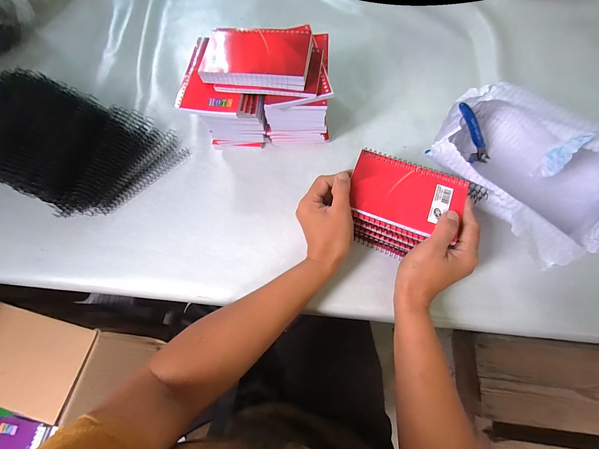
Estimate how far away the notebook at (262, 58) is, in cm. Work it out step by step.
Endpoints: (205, 50), (309, 59)
True span ≈ 13.1 cm
Span in the image = √((309 − 205)² + (59 − 50)²) = 104 px
Focal length ≈ 270 px
Distance from the camera = focal length × true span / span in the image = 270 × 13.1 / 104 = 34.0 cm
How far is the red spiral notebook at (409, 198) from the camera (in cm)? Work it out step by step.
Endpoints: (351, 180), (462, 216)
True span ≈ 13.7 cm
Span in the image = √((462 − 351)² + (216 − 180)²) = 117 px
Distance from the camera = focal length × true span / span in the image = 270 × 13.7 / 117 = 31.6 cm
